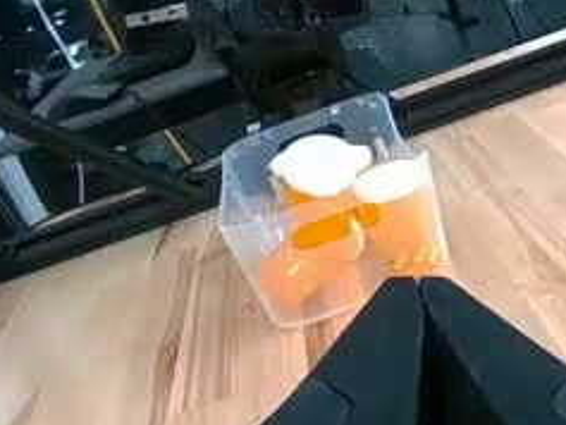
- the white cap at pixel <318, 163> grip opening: 0.047 meters
